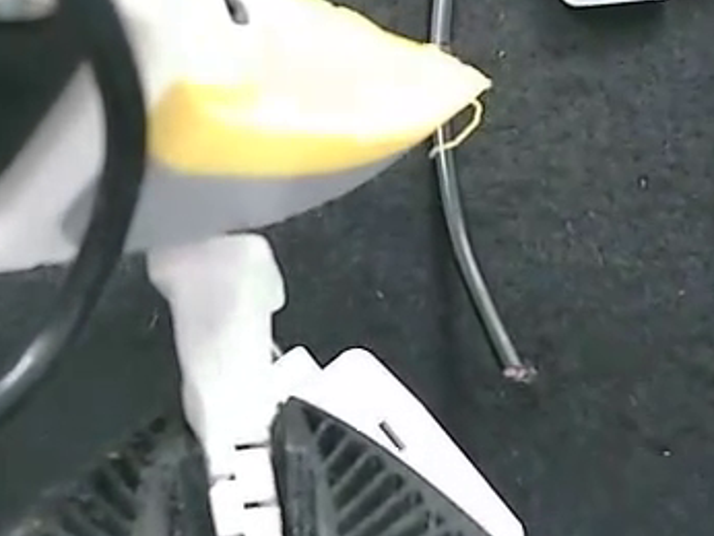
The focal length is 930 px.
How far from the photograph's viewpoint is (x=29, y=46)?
0.067 meters

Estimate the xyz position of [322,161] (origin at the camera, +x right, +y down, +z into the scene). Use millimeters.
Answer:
(-3, -11, 96)

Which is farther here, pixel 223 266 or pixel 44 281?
pixel 44 281

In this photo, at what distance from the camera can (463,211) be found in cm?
21.0

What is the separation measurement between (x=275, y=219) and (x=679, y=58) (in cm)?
16.3

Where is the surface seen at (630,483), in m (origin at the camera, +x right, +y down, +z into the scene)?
(0.057, 0.045, 0.199)

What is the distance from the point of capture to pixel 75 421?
0.184 meters

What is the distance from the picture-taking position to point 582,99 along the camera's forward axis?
0.733 ft

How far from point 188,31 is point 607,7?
0.179m

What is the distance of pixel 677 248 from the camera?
21.7 centimetres

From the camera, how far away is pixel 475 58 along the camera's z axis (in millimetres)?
222

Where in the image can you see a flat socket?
(393,442)

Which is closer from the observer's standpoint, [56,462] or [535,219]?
[56,462]

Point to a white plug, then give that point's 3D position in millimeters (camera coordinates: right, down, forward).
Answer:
(246,520), at (-15, 34, 125)

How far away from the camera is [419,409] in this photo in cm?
17.8

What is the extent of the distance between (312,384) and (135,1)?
11.2cm

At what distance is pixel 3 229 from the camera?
82 mm

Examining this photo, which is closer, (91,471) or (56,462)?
(91,471)

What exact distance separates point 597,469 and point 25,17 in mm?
164
